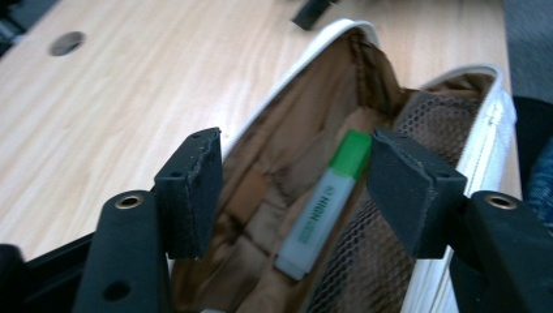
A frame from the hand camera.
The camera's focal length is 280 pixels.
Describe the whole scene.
An open zippered pouch with a brown lining and white edging sits on a light wood-grain table. Inside it is a small pale, translucent item with a bright green end and dark lettering, next to a mesh pocket. Two dark gripper fingers reach in from the bottom of the view, on either side of the item.

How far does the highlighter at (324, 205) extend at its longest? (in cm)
11.8

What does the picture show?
A gripper's dark fingers are positioned over an open brown-lined pouch holding a pale item with a green end, on a light wooden table.

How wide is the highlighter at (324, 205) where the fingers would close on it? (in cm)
2.3

